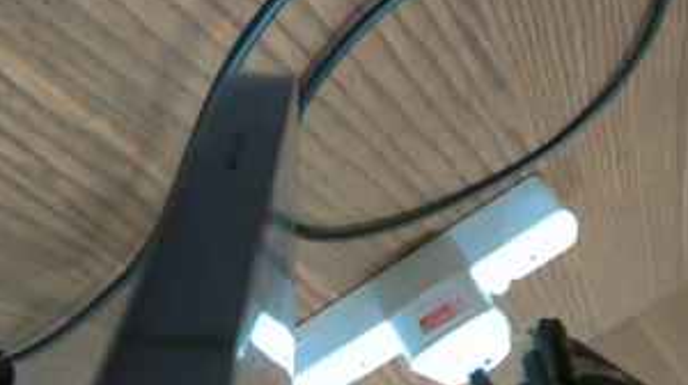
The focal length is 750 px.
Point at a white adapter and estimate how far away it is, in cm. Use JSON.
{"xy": [423, 312], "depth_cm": 35.6}
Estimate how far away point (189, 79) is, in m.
0.230
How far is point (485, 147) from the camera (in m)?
0.338
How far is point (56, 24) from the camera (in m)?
0.195
